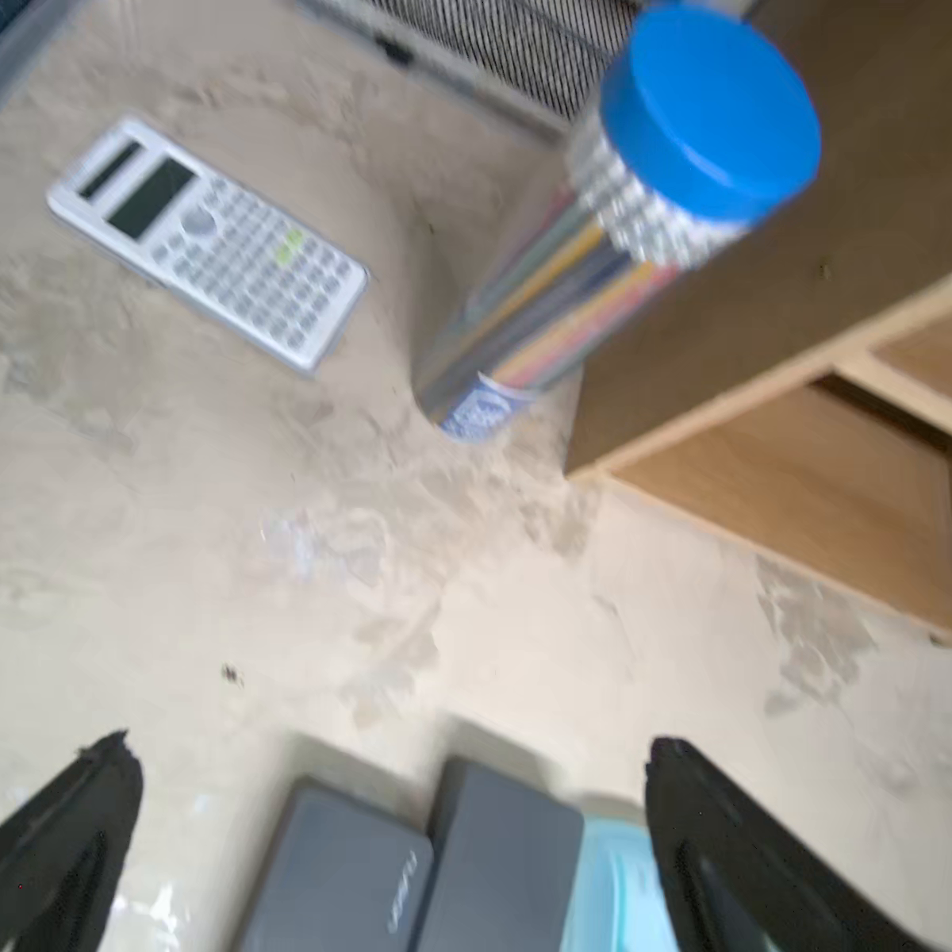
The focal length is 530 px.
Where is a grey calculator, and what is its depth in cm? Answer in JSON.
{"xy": [170, 216], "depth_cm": 31.0}
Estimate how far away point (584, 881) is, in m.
0.263
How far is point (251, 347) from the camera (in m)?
0.314
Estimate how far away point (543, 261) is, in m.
0.201
